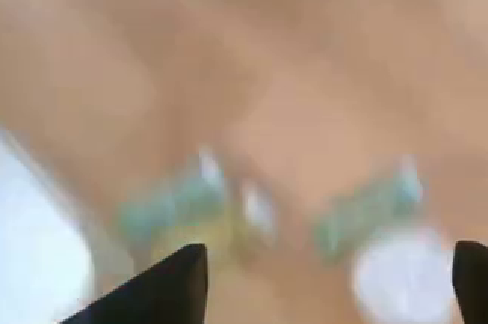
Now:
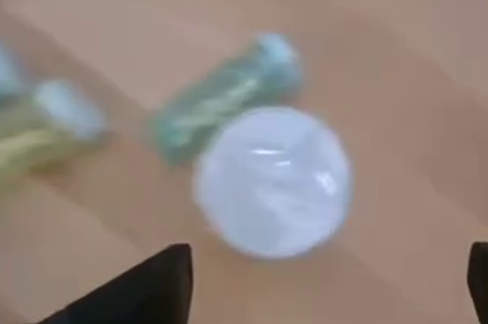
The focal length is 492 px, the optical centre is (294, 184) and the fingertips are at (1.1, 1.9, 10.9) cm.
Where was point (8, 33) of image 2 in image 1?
[221, 154]
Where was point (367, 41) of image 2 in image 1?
[481, 169]
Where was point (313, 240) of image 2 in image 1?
out of view
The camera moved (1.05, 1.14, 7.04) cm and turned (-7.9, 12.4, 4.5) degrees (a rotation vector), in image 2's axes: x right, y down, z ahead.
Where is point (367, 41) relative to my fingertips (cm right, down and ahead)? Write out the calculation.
Same point in image 1: (481, 169)
Lens distortion: small
With the camera's turn undone = (481, 169) rotated by (7.9, -12.4, -4.5) degrees = (364, 93)
Shift in y = 93 − 41 = 52 px
Pixels from centre = 93 − 184 = -91 px
Depth = (focal length × move down − pixels from centre × move ahead) ÷ shift = (492 × 1.14 − (-91) × 7.04) ÷ 52 = (560.88 − (-640.64)) ÷ 52 = 1201.52 ÷ 52 = 23.1 cm
Right of the camera = (x − centre x) × depth ÷ focal length = (367 − 294) × 23.1 ÷ 492 = 3.4 cm
Down from the camera = (y − centre y) × depth ÷ focal length = (41 − 184) × 23.1 ÷ 492 = -6.7 cm
From the fingertips = (right, down, depth) − fingertips = (3.4, -6.7, 23.1) − (1.1, 1.9, 10.9) = (2.3, -8.6, 12.2) cm
Between the fingers? no
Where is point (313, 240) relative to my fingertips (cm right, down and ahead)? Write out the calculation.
Same point in image 1: out of view, so can't triangulate
Depth by eye ≈ 14.4 cm
Right of the camera = (x − centre x) × depth ÷ focal length = (313 − 294) × 14.4 ÷ 492 = 0.6 cm
Down from the camera = (y − centre y) × depth ÷ focal length = (240 − 184) × 14.4 ÷ 492 = 1.6 cm
From the fingertips = (right, down, depth) − fingertips = (0.6, 1.6, 14.4) − (1.1, 1.9, 10.9) = (-0.5, -0.3, 3.5) cm
Between the fingers? no
